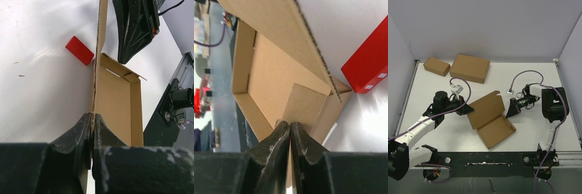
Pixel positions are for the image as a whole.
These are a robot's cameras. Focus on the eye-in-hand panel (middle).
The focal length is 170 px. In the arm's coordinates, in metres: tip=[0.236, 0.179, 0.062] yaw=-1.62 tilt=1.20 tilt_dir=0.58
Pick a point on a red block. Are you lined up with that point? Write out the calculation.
Red block: pixel (383, 51)
Spot straight below the gripper: (332, 121)
Error right in the picture ≈ 0.061 m
Error up in the picture ≈ 0.056 m
Picture right, in the arm's axes = (cos(yaw), sin(yaw)) = (cos(-1.62), sin(-1.62)) = (-0.049, -0.999)
Picture up, in the arm's axes = (-sin(yaw), cos(yaw)) = (0.999, -0.049)
Move = error right × picture right + error up × picture up = 0.061 × (-0.049, -0.999) + 0.056 × (0.999, -0.049) = (0.053, -0.064) m
New position = tip + move = (0.236, 0.179) + (0.053, -0.064) = (0.289, 0.115) m
Length of the move = √(0.053² + (-0.064)²) = 0.083 m
Lined up (within 0.02 m)? 0.083 ≥ 0.02, so no
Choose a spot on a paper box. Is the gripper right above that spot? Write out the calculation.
Paper box: pixel (267, 61)
Spot straight below the gripper: (332, 121)
Error right in the picture ≈ -0.119 m
Error up in the picture ≈ 0.081 m
Picture right, in the arm's axes = (cos(yaw), sin(yaw)) = (cos(-1.62), sin(-1.62)) = (-0.049, -0.999)
Picture up, in the arm's axes = (-sin(yaw), cos(yaw)) = (0.999, -0.049)
Move = error right × picture right + error up × picture up = -0.119 × (-0.049, -0.999) + 0.081 × (0.999, -0.049) = (0.087, 0.115) m
New position = tip + move = (0.236, 0.179) + (0.087, 0.115) = (0.323, 0.294) m
Length of the move = √(0.087² + 0.115²) = 0.144 m
Lined up (within 0.02 m)? 0.144 ≥ 0.02, so no
